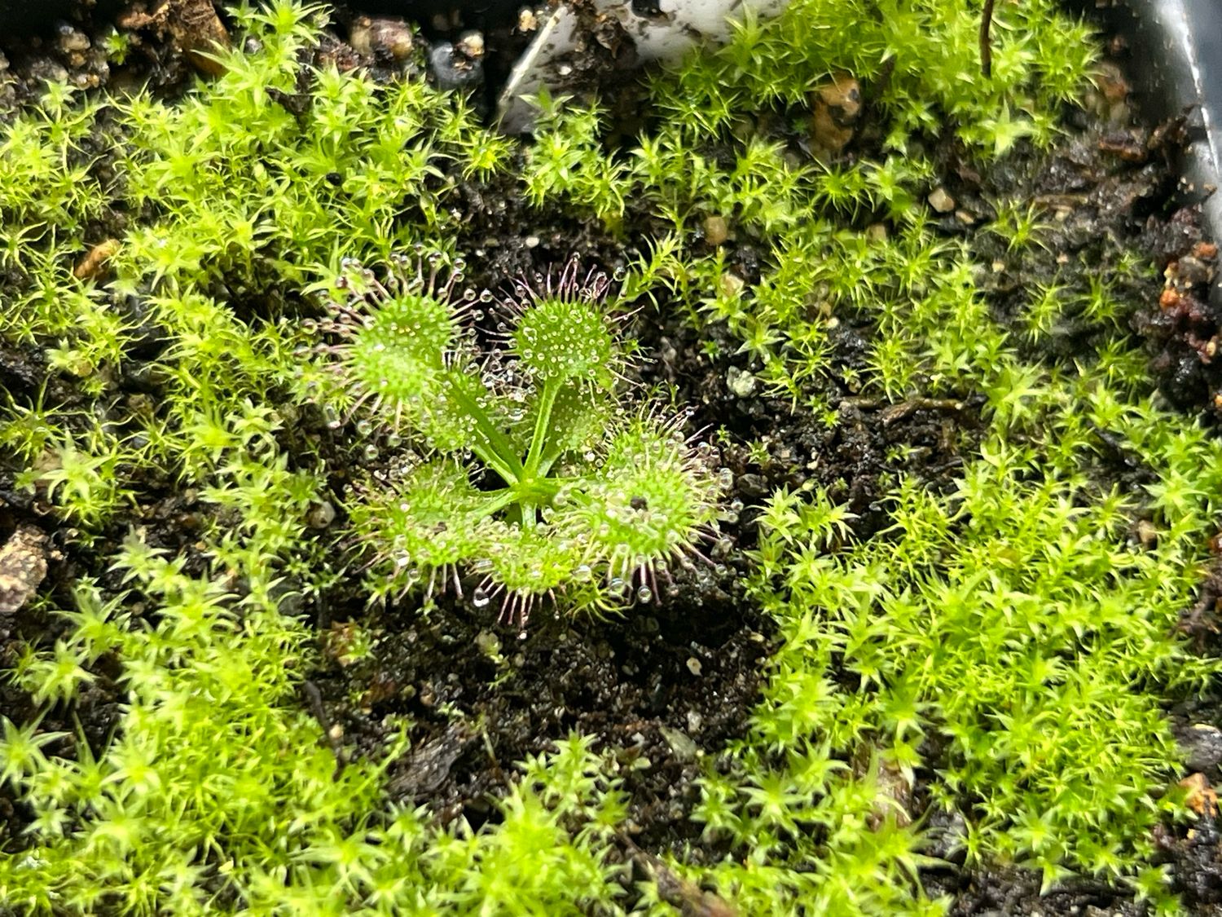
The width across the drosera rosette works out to 25 mm.
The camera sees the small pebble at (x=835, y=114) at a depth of 80 mm.
